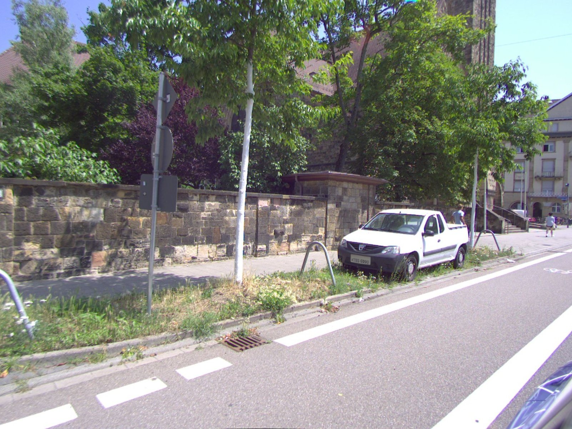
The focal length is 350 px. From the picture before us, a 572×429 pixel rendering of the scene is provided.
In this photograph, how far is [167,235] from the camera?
8178 mm

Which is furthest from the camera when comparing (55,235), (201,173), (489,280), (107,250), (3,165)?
(201,173)

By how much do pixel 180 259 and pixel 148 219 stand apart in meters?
1.24

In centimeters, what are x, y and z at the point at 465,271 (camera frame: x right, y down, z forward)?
(460, 141, 947)

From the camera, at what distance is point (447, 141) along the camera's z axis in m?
16.9

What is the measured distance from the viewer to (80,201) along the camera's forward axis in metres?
6.89

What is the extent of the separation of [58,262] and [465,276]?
8845mm

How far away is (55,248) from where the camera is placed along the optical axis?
6.62 m

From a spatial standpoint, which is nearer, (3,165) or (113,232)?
(113,232)

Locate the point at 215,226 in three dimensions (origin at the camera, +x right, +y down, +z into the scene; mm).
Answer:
(-1857, 286, 9145)

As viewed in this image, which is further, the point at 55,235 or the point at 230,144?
the point at 230,144

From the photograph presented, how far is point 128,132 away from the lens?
14.1 metres

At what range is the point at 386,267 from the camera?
7661 mm

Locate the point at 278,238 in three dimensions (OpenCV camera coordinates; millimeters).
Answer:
(-237, 697, 10731)

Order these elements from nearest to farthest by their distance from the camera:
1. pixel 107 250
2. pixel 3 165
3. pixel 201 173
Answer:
pixel 107 250
pixel 3 165
pixel 201 173

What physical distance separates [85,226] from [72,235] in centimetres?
30

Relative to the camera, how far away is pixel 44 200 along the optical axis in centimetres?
644

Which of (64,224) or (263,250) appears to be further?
(263,250)

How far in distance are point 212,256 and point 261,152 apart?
6.63 m

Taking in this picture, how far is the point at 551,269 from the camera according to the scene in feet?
32.5

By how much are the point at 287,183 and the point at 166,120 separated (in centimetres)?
941

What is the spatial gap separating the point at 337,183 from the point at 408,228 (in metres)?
4.53

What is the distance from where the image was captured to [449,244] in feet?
30.4
